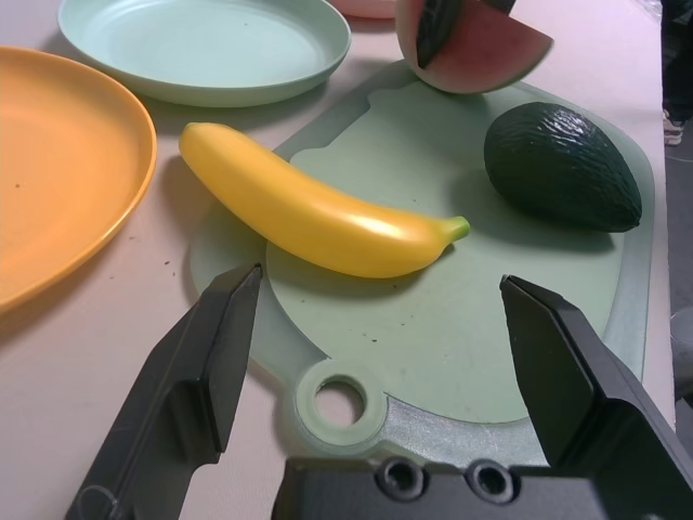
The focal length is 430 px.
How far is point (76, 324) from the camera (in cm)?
16.7
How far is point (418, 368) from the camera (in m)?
0.173
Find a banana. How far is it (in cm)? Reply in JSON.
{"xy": [326, 210], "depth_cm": 18.4}
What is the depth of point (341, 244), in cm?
18.2
